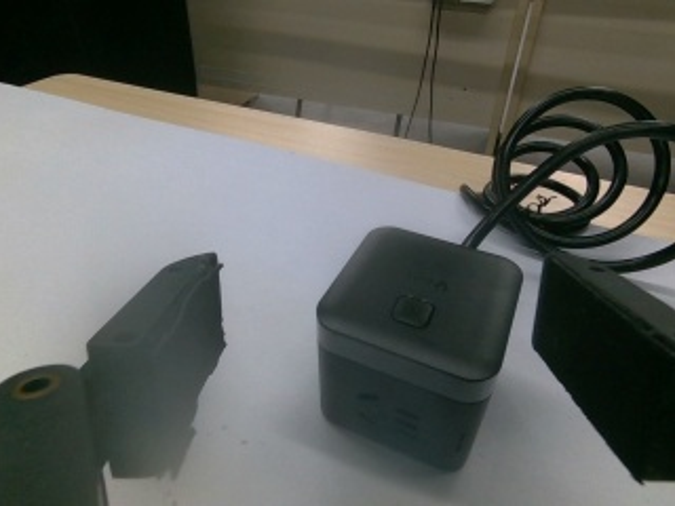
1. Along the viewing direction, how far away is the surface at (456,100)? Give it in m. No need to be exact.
1.38
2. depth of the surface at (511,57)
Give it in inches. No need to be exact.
50
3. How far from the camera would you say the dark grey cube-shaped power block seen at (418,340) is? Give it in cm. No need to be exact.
14
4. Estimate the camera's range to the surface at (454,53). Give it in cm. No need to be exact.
131
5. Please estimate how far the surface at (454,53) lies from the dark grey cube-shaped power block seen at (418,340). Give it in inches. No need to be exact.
53
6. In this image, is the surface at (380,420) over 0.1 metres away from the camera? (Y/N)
Y
